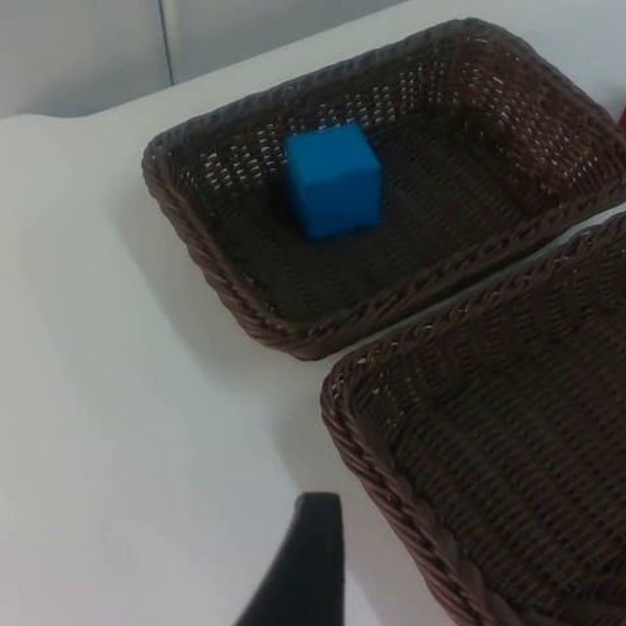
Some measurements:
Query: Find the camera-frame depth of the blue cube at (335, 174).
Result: Somewhere near 50.4 centimeters.
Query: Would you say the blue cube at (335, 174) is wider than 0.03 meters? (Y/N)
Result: Y.
